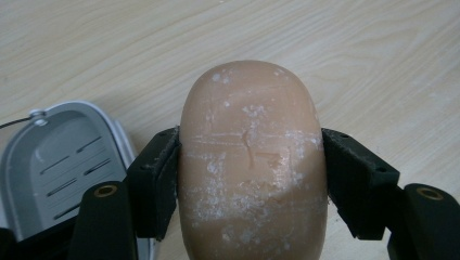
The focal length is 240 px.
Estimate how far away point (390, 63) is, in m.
0.224
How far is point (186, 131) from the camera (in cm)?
8.6
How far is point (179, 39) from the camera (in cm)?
22.2
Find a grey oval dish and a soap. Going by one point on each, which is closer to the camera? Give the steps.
Grey oval dish: at (67, 153), depth ≈ 17.4 cm
Soap: at (253, 190), depth ≈ 7.3 cm
Comparison: 7.3 < 17.4
Answer: soap
